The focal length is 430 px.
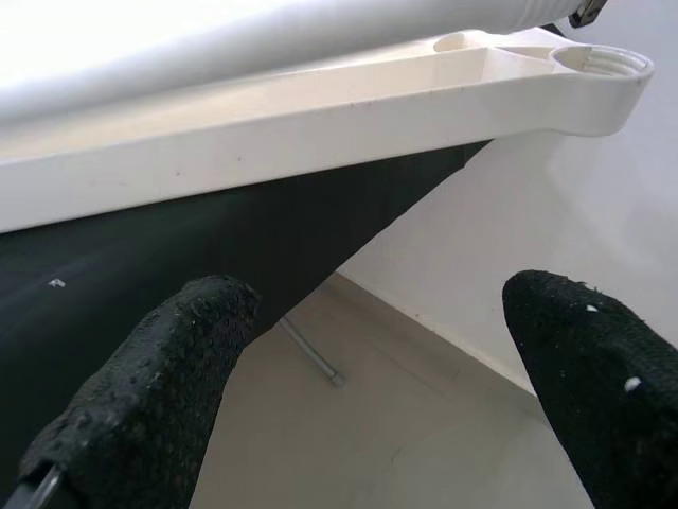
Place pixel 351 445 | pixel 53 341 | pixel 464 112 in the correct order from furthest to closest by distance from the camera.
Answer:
1. pixel 351 445
2. pixel 464 112
3. pixel 53 341

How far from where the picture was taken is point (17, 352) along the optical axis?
0.163 m

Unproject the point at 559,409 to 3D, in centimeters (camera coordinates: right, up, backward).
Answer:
(3.9, -2.8, -7.7)

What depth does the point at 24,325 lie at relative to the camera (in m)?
0.165

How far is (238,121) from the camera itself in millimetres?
189

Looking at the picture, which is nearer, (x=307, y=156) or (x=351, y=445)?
(x=307, y=156)

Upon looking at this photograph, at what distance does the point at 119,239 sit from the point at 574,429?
0.613 feet

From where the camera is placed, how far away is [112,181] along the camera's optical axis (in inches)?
7.44

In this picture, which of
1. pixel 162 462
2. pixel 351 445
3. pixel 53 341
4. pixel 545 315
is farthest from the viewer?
pixel 351 445

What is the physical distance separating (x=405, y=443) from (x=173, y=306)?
2.718ft

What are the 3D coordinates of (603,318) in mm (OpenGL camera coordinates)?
(44, -11, -72)

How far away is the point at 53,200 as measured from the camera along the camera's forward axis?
18.7 centimetres

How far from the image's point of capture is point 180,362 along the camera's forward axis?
0.066 metres

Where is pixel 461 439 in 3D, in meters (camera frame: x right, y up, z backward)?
(0.226, -0.350, -0.815)

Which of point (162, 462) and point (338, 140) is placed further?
point (338, 140)

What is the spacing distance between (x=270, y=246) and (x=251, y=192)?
33 millimetres

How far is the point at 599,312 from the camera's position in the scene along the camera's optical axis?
7.4 cm

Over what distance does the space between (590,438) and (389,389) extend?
0.837 m

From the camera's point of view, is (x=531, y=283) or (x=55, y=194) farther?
(x=55, y=194)

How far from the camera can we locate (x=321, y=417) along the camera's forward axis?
83.7cm

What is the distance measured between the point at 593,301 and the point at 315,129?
154 mm

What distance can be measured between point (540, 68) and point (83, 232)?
0.242m

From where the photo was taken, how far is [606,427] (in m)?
0.065
